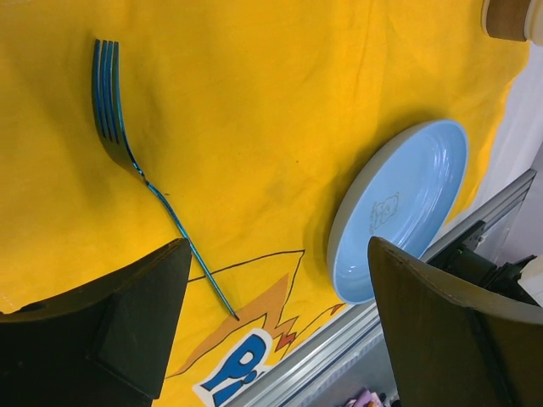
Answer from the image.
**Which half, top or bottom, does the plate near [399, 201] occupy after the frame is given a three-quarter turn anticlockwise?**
bottom

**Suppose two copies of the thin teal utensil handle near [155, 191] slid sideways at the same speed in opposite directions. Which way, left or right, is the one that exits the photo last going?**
right

